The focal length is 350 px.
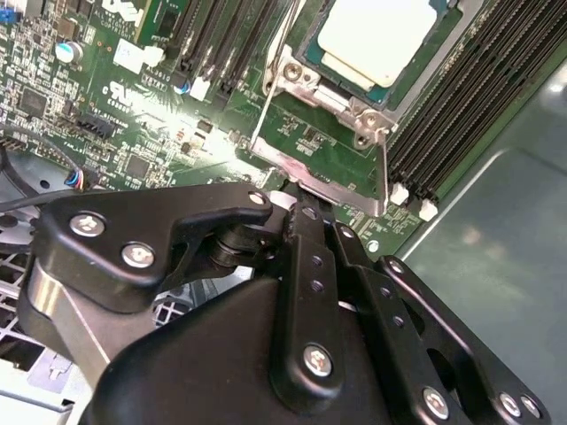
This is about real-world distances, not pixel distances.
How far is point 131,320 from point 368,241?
174 millimetres

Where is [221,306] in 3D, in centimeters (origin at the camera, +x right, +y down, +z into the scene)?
(-1.2, 2.0, 7.2)

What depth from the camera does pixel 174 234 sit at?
0.272 ft

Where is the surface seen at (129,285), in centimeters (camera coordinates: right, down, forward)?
(-2.8, 1.4, 6.4)

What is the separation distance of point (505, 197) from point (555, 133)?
0.035 meters

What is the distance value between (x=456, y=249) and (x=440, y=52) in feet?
0.324

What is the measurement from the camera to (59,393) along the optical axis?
164 millimetres

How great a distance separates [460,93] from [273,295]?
0.152 m

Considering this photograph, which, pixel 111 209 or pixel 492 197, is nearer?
pixel 111 209

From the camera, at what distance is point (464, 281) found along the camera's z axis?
169 millimetres

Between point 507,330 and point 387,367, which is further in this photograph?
point 507,330

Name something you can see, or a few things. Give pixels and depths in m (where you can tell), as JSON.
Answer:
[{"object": "cpu cover", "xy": [306, 76], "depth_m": 0.169}, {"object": "thin wire lever", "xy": [263, 117]}]

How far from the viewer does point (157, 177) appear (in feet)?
0.649

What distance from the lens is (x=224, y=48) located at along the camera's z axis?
164 millimetres

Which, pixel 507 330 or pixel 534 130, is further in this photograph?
pixel 534 130

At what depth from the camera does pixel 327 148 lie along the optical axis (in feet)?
0.626

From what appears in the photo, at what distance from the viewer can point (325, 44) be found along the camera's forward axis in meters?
0.159

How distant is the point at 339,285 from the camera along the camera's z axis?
0.356 feet
